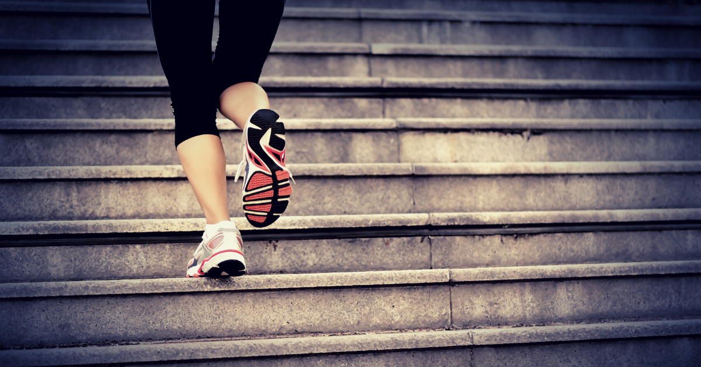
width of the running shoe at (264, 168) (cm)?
Probably around 11.6cm.
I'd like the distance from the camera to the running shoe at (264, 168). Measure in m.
It's about 1.059m away.
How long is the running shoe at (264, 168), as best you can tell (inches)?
10.2in end to end.
